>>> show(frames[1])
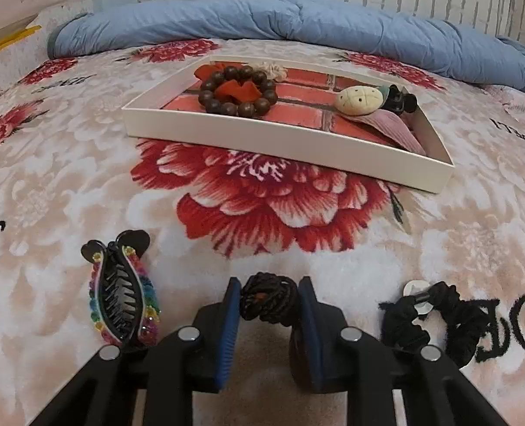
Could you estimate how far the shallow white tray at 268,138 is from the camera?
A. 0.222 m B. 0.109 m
A
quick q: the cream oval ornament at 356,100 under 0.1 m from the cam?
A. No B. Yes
A
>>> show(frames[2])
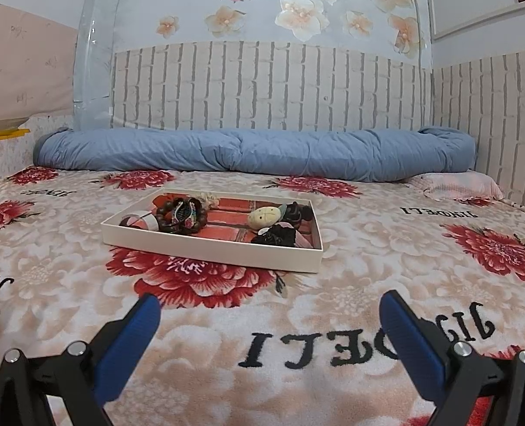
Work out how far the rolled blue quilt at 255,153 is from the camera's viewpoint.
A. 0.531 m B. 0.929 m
B
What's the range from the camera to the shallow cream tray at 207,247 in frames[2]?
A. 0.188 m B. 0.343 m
B
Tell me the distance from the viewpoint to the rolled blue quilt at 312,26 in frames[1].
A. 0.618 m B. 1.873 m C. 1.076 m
A
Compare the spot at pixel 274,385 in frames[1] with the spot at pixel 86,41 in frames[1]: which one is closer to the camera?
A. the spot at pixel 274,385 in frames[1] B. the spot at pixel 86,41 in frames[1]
A
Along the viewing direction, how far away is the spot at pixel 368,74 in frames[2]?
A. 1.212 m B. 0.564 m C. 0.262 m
A
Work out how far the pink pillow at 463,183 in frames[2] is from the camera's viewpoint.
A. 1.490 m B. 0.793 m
B
